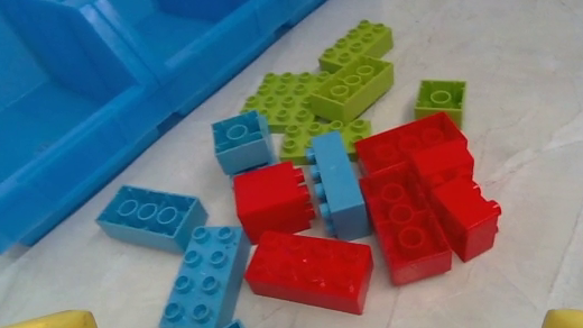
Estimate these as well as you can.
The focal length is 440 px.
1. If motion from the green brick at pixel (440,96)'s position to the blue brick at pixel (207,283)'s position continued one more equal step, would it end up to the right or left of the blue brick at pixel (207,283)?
Left.
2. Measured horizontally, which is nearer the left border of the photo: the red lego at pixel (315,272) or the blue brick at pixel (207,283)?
The blue brick.
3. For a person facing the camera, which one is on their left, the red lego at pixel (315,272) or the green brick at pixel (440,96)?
The green brick.
